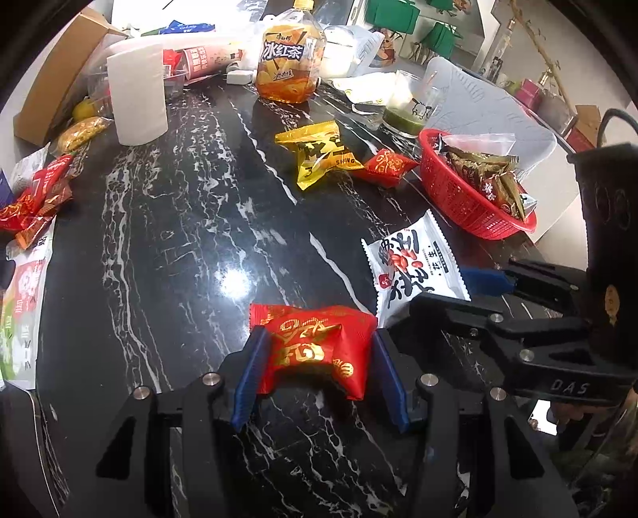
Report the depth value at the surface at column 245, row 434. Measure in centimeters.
10.0
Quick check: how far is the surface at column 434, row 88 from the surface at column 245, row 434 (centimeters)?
44.8
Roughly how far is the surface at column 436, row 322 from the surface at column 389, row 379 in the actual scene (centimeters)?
5.3
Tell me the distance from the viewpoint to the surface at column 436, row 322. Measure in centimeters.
12.0
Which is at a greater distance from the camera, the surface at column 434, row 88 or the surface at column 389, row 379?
surface at column 434, row 88
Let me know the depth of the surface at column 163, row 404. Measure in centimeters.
6.2
